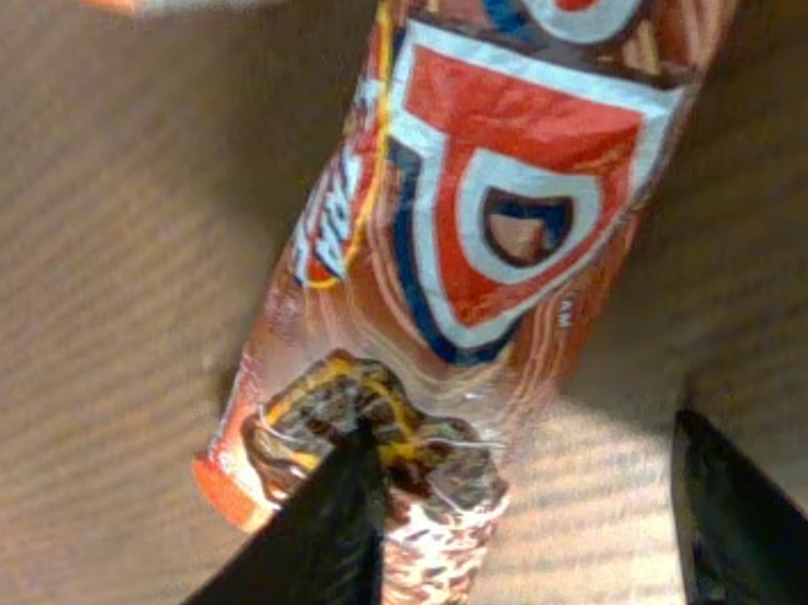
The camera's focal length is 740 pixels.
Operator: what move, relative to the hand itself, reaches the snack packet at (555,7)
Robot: 0.2 in right, 2.4 in up and 0.4 in back.
